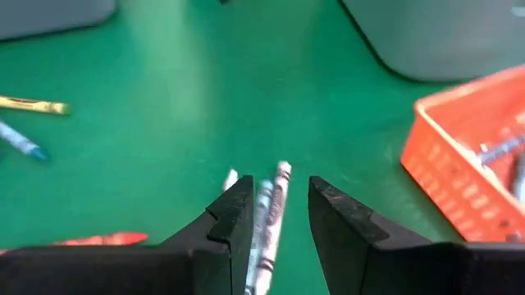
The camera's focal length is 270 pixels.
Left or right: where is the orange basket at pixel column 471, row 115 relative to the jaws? Right.
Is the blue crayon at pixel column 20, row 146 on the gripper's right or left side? Left.
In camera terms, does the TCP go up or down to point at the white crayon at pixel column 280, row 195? Down.
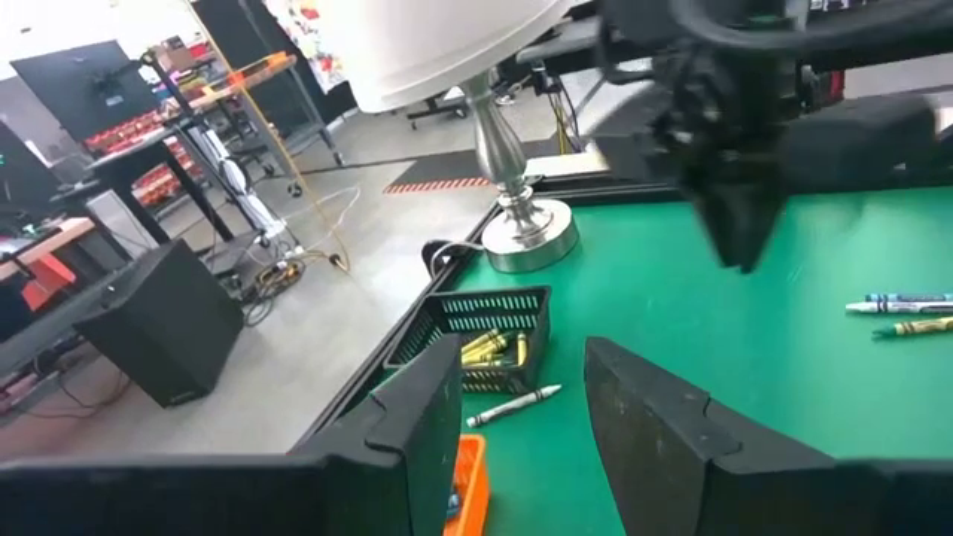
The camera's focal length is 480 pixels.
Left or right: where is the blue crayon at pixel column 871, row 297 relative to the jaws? Right.
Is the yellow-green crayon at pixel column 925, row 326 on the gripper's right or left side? Right.
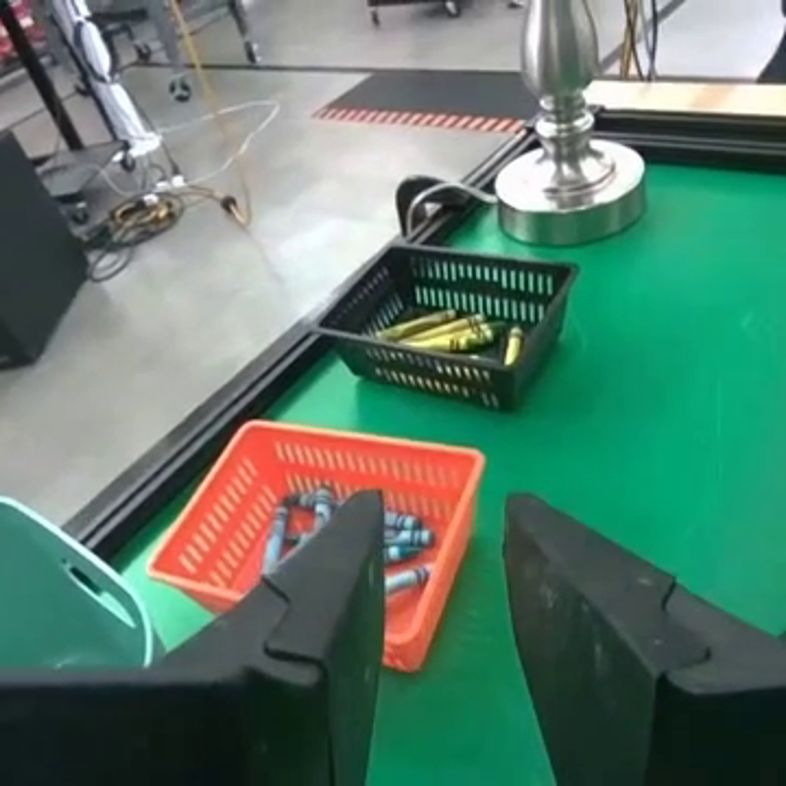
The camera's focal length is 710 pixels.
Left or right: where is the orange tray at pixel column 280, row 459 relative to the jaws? Left.
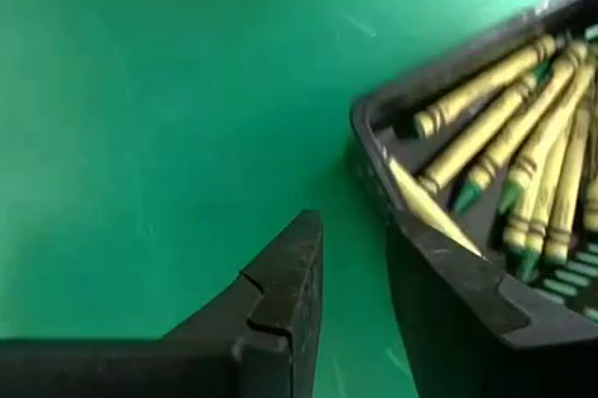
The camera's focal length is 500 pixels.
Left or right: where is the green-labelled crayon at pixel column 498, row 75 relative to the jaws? Right.
